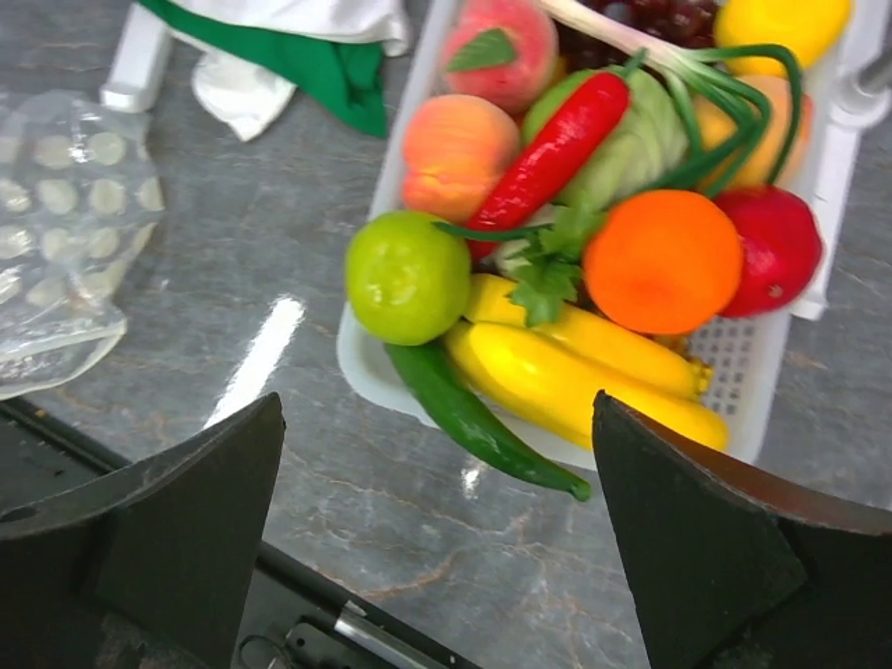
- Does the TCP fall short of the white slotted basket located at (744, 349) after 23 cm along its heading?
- no
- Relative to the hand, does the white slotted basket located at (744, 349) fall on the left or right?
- I'm going with right.
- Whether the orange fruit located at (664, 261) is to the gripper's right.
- yes
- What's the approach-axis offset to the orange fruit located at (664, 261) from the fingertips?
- 11.3 cm or so.
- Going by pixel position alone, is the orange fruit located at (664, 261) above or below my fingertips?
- The orange fruit located at (664, 261) appears above the fingertips in the photo.
